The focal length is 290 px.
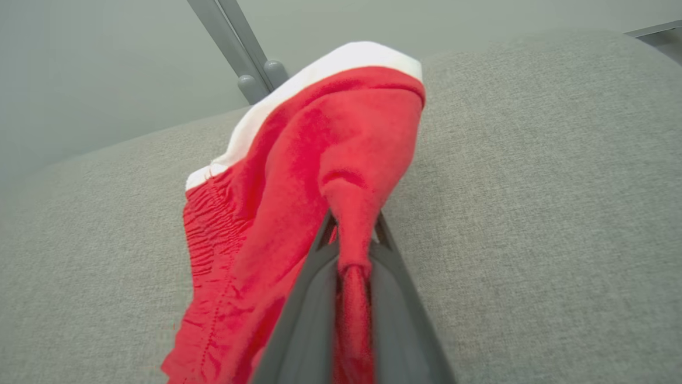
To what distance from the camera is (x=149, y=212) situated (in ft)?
0.751

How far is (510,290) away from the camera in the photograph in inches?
5.37

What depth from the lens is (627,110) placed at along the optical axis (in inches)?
6.87

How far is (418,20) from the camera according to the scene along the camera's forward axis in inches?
19.60

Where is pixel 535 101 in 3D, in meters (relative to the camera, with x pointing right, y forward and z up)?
(0.135, 0.194, 0.062)

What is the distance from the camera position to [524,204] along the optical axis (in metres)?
0.157

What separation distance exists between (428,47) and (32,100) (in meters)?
0.782

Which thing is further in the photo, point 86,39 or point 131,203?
point 86,39

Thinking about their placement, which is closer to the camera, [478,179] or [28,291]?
[478,179]

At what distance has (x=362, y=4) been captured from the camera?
1.541 ft

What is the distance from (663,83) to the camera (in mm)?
183

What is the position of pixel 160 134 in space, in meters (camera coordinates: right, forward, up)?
(-0.194, 0.306, 0.062)

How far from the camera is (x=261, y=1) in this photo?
17.82 inches

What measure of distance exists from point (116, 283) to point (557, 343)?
0.851 ft

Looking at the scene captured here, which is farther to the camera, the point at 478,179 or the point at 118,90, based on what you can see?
the point at 118,90

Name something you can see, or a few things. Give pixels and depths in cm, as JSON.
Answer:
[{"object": "red shorts", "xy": [296, 168], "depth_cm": 11.6}]

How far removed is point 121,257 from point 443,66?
297 mm

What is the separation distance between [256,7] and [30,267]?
0.449 m
